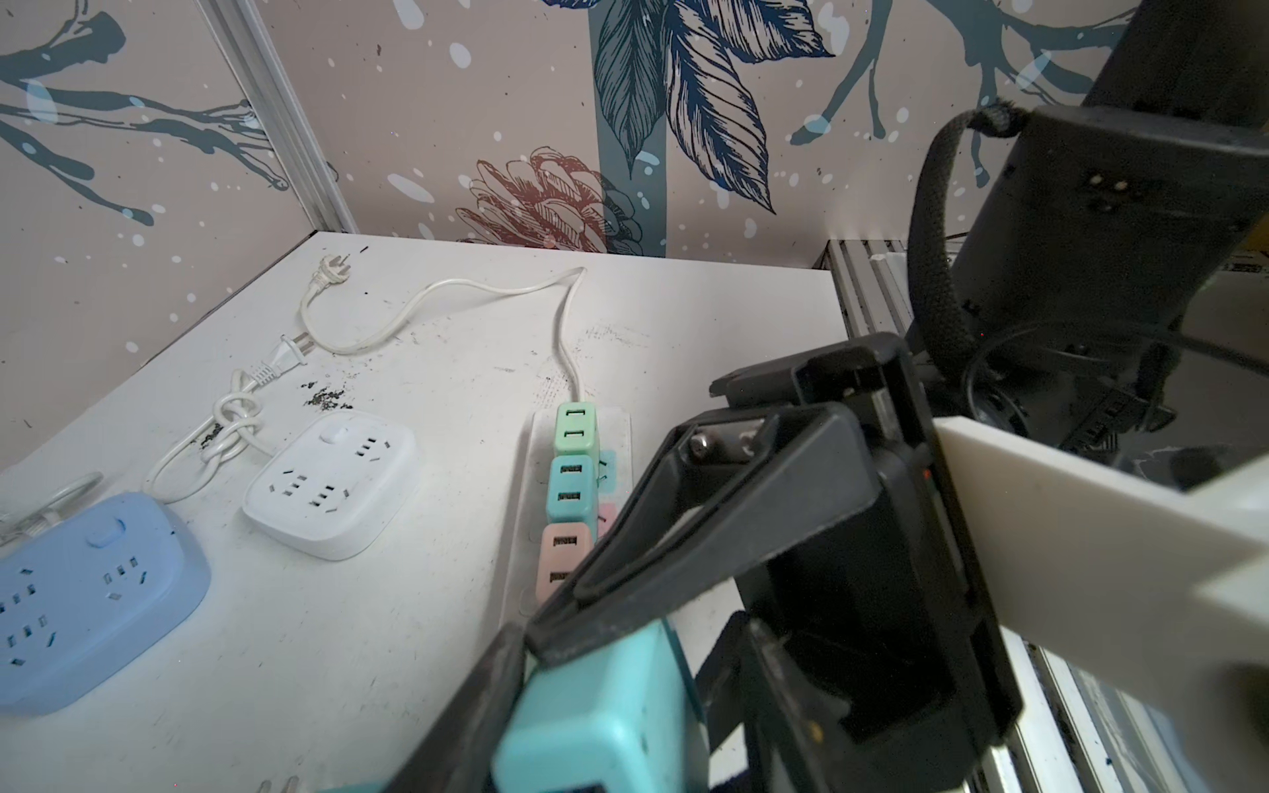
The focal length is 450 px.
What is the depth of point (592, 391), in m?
0.415
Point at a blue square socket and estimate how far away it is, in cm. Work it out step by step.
Pixel: (570, 491)
Endpoints: (571, 522), (573, 455)
Apparent span = sqrt((573 - 571)^2 + (522 - 455)^2) = 67 px
True span: about 3.9 cm
Depth = focal length * true span / apparent span = 450 * 3.9 / 67 = 26.2 cm
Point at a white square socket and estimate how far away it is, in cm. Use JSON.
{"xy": [337, 483], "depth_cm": 31.7}
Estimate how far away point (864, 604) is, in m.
0.116
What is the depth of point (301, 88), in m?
0.566
